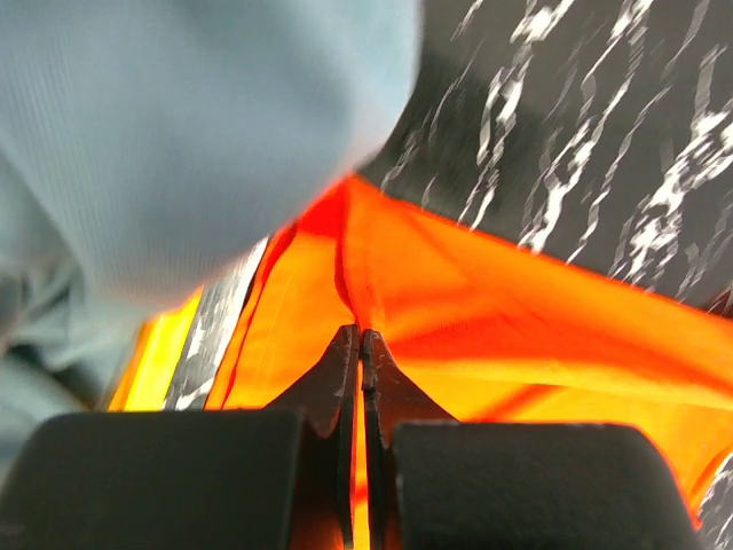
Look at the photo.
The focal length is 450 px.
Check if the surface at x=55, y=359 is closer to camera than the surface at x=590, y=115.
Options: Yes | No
Yes
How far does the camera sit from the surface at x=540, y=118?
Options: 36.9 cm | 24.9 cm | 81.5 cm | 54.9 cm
24.9 cm
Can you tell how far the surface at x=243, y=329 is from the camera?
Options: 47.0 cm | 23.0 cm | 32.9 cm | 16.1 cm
23.0 cm
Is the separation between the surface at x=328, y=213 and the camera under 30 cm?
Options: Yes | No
Yes
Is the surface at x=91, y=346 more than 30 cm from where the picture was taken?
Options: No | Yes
No
